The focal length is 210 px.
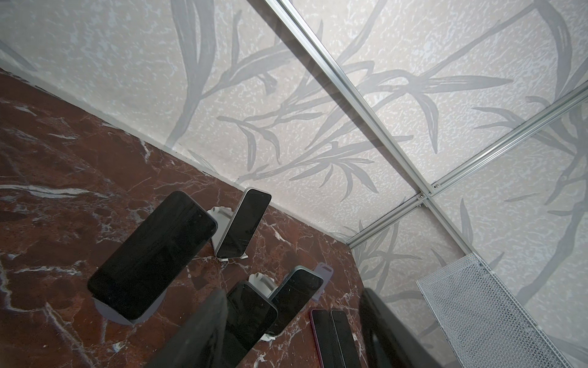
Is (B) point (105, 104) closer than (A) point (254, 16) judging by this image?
No

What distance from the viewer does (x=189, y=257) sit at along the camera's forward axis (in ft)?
0.86

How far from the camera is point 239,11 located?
38.9 cm

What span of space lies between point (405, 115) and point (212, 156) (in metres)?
0.56

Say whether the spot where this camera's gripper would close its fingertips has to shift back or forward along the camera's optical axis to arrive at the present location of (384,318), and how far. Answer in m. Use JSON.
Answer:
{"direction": "back", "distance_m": 0.021}

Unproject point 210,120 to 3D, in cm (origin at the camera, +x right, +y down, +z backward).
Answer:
(-20.5, -14.6, -51.0)

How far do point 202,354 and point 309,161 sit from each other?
1.930ft

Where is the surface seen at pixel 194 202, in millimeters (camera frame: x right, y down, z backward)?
(-125, 23, -262)

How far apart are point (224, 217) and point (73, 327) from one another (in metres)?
0.27

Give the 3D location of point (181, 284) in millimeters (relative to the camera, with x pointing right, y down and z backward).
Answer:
(-190, 161, -352)

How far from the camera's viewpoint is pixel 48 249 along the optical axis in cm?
26.5

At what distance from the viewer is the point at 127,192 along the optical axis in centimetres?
37.5

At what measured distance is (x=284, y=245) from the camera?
1.992ft

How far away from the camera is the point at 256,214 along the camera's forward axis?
42.8 centimetres

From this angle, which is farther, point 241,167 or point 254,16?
point 241,167

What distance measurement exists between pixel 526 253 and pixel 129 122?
3.563 feet

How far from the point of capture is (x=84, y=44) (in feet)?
1.25

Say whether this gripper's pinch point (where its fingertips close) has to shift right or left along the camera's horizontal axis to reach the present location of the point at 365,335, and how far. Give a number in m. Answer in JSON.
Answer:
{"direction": "right", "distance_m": 0.031}

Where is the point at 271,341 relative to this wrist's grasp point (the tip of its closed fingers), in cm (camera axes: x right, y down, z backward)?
(-4.1, 23.9, -31.1)

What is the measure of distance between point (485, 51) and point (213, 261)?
2.581 ft

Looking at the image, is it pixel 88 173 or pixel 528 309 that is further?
pixel 528 309

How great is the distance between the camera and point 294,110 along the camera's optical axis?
20.99 inches

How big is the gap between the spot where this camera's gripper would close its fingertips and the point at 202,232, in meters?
0.20

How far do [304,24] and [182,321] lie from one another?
0.52m

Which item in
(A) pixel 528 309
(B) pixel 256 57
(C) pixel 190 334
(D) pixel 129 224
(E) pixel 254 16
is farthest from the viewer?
(A) pixel 528 309

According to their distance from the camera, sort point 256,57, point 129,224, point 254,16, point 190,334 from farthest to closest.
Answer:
1. point 256,57
2. point 254,16
3. point 129,224
4. point 190,334

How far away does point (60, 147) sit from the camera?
0.34 metres
